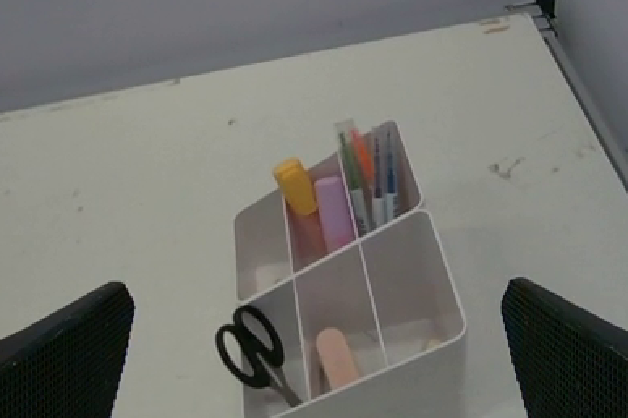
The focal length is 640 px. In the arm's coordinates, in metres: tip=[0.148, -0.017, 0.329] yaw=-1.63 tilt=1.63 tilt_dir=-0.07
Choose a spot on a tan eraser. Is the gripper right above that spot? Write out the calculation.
Tan eraser: pixel (332, 345)
Going straight down, the gripper lands: below the picture
Offset right in the picture ≈ -0.046 m
Offset up in the picture ≈ 0.145 m
Picture right, in the arm's axes = (cos(yaw), sin(yaw)) = (cos(-1.63), sin(-1.63)) = (-0.059, -0.998)
Picture up, in the arm's axes = (-sin(yaw), cos(yaw)) = (0.998, -0.059)
Move = offset right × picture right + offset up × picture up = -0.046 × (-0.059, -0.998) + 0.145 × (0.998, -0.059) = (0.147, 0.037) m
Goal = tip + move = (0.148, -0.017) + (0.147, 0.037) = (0.295, 0.020) m
Length of the move = √(0.147² + 0.037²) = 0.152 m
Lined up (within 0.02 m)? 0.152 ≥ 0.02, so no
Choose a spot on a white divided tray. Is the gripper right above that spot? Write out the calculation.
White divided tray: pixel (386, 290)
Going straight down, the gripper lands: below the picture
Offset right in the picture ≈ -0.005 m
Offset up in the picture ≈ 0.180 m
Picture right, in the arm's axes = (cos(yaw), sin(yaw)) = (cos(-1.63), sin(-1.63)) = (-0.059, -0.998)
Picture up, in the arm's axes = (-sin(yaw), cos(yaw)) = (0.998, -0.059)
Move = offset right × picture right + offset up × picture up = -0.005 × (-0.059, -0.998) + 0.180 × (0.998, -0.059) = (0.180, -0.006) m
Goal = tip + move = (0.148, -0.017) + (0.180, -0.006) = (0.328, -0.023) m
Length of the move = √(0.180² + (-0.006)²) = 0.180 m
Lined up (within 0.02 m)? 0.180 ≥ 0.02, so no
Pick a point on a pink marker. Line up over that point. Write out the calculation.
Pink marker: pixel (332, 201)
Going straight down, the gripper lands: below the picture
Offset right in the picture ≈ -0.039 m
Offset up in the picture ≈ 0.250 m
Picture right, in the arm's axes = (cos(yaw), sin(yaw)) = (cos(-1.63), sin(-1.63)) = (-0.059, -0.998)
Picture up, in the arm's axes = (-sin(yaw), cos(yaw)) = (0.998, -0.059)
Move = offset right × picture right + offset up × picture up = -0.039 × (-0.059, -0.998) + 0.250 × (0.998, -0.059) = (0.252, 0.024) m
Goal = tip + move = (0.148, -0.017) + (0.252, 0.024) = (0.400, 0.007) m
Length of the move = √(0.252² + 0.024²) = 0.253 m
Lined up already (within 0.02 m)? 0.253 ≥ 0.02, so no
